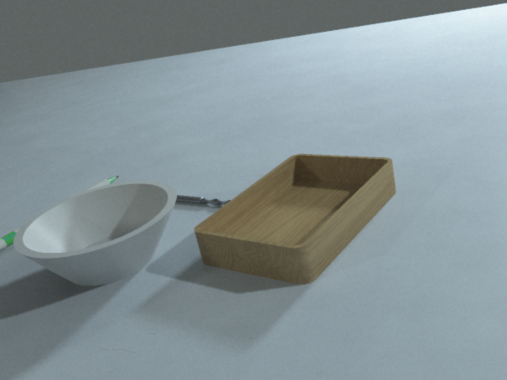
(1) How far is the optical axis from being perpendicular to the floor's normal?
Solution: 23 degrees
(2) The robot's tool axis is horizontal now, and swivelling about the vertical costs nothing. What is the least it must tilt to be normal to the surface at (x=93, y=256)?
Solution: 32 degrees
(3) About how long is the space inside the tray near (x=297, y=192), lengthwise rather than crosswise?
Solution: 10.0 cm
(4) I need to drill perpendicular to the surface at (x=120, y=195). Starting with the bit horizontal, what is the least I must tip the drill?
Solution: 33 degrees
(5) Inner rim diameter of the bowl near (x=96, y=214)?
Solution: 8.1 cm
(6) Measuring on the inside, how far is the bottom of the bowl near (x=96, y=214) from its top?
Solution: 2.5 cm
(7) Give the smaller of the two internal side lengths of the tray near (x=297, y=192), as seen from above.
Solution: 6.4 cm
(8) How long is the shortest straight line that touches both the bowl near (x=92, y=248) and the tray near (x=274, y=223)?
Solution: 1.6 cm
